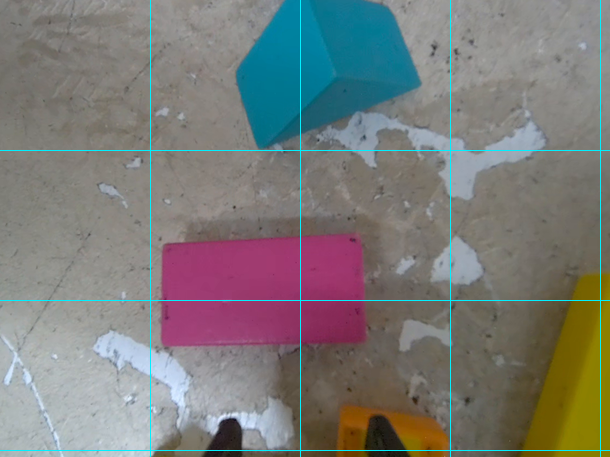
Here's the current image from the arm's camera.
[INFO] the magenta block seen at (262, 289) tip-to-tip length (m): 0.060
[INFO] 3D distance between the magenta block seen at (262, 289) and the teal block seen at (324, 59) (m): 0.062
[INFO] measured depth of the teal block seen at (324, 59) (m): 0.098
